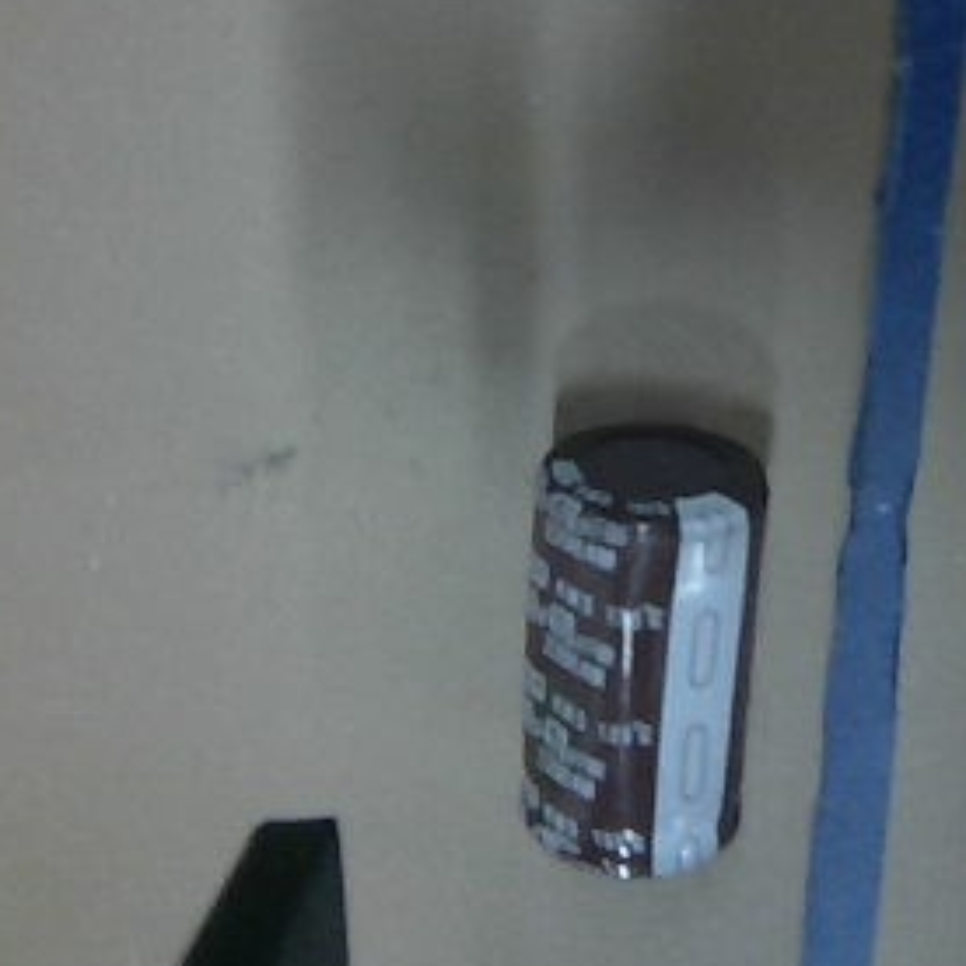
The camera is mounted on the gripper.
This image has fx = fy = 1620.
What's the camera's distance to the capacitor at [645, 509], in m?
The depth is 0.196 metres.
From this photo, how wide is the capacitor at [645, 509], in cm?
Somewhere near 2.8 centimetres.
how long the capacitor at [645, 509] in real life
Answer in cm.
Around 5.8 centimetres, longest side.
